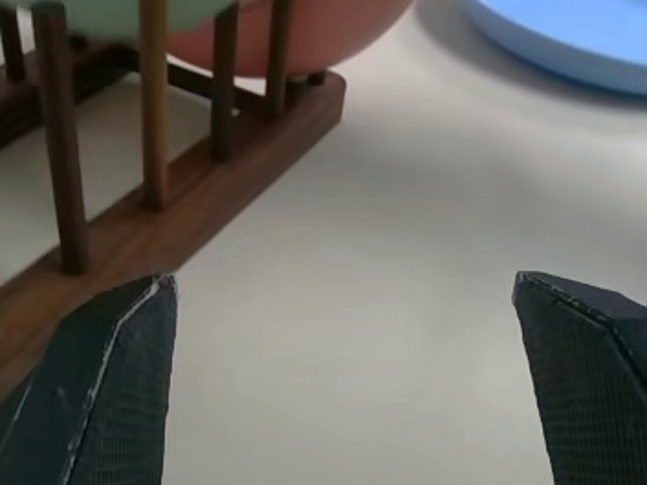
What's nearer the camera in this picture, the spot at x=167, y=348 or the spot at x=488, y=61? spot at x=167, y=348
How far away does the spot at x=127, y=385 sit from the point where this was shot, in mm? Number only. 77
What's the difference between how far the spot at x=294, y=429 is and how far the spot at x=39, y=57 is from the camera, in mm? Number only. 31
So how far away from us is the spot at x=446, y=174 in this picture, in mm? Number only. 304
